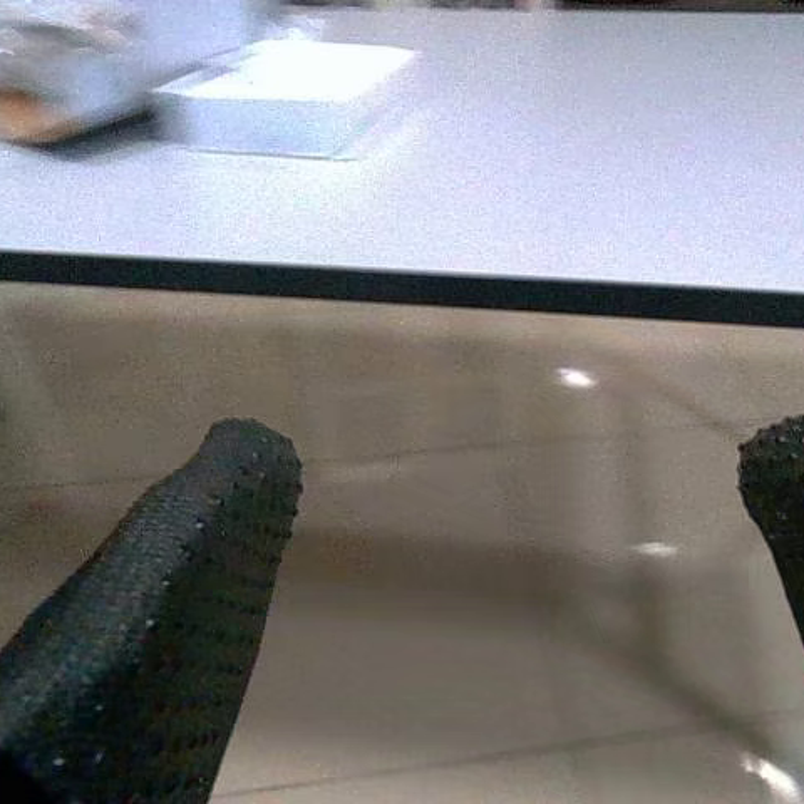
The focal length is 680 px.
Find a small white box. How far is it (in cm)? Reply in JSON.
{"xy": [282, 74], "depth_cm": 39.5}
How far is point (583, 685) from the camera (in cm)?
83.3
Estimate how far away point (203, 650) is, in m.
0.07
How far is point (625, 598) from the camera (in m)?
0.92
